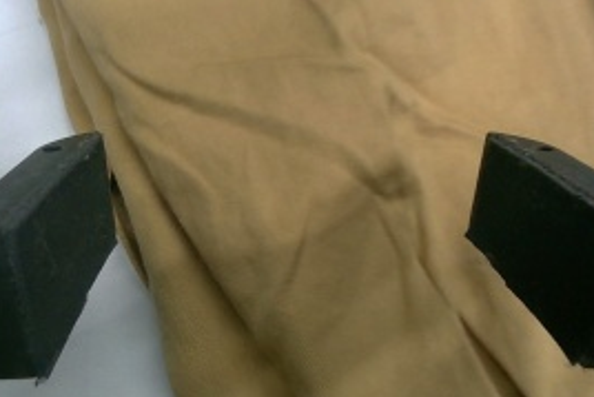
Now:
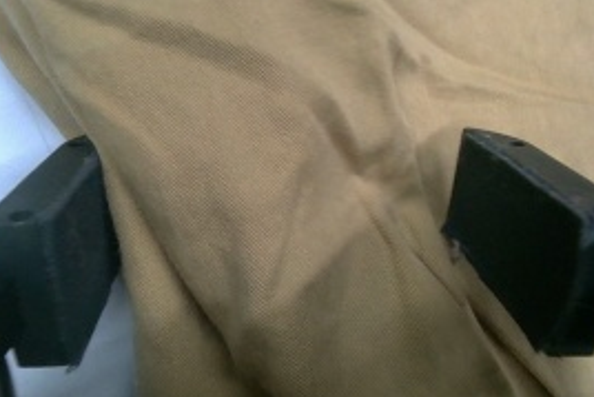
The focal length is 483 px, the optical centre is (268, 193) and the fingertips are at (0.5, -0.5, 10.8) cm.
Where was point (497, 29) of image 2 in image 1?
[467, 86]
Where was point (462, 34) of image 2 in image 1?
[440, 88]
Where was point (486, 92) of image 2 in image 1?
[459, 132]
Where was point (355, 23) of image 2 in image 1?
[353, 81]
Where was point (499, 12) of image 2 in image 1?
[468, 73]
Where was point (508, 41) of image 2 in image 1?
[474, 95]
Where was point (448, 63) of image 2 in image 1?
[431, 108]
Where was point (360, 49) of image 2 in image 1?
[356, 102]
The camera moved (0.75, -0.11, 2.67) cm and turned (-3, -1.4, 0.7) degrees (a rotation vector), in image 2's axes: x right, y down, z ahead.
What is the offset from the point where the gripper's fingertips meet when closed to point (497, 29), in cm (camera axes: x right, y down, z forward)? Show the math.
Same point in image 1: (467, 86)
Lens distortion: small
Without the rotation = (467, 86) rotated by (3, 1.4, -0.7) degrees = (482, 55)
Shift in y = 55 - 29 = 26 px
Pixels from centre = 55 - 193 = -138 px
Depth = (focal length · move down - pixels from centre · move ahead) / shift = (483 · (-0.11) - (-138) · 2.67) / 26 = (-53.13 - (-368.46)) / 26 = 315.33 / 26 = 12.1 cm
Right of the camera = (x - centre x) · depth / focal length = (497 - 268) · 12.1 / 483 = 5.7 cm
Down from the camera = (y - centre y) · depth / focal length = (29 - 193) · 12.1 / 483 = -4.1 cm
Offset = (right, down, depth) - fingertips = (5.7, -4.1, 12.1) - (0.5, -0.5, 10.8) = (5.2, -3.6, 1.3) cm
Between the fingers? no
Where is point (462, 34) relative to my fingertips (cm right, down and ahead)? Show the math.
Same point in image 1: (440, 88)
Lens distortion: small
Without the rotation = (440, 88) rotated by (3, 1.4, -0.7) degrees = (454, 58)
Shift in y = 58 - 34 = 24 px
Pixels from centre = 58 - 193 = -135 px
Depth = (focal length · move down - pixels from centre · move ahead) / shift = (483 · (-0.11) - (-135) · 2.67) / 24 = (-53.13 - (-360.45)) / 24 = 307.32 / 24 = 12.8 cm
Right of the camera = (x - centre x) · depth / focal length = (462 - 268) · 12.8 / 483 = 5.1 cm
Down from the camera = (y - centre y) · depth / focal length = (34 - 193) · 12.8 / 483 = -4.2 cm
Offset = (right, down, depth) - fingertips = (5.1, -4.2, 12.8) - (0.5, -0.5, 10.8) = (4.6, -3.7, 2.0) cm
Between the fingers? no
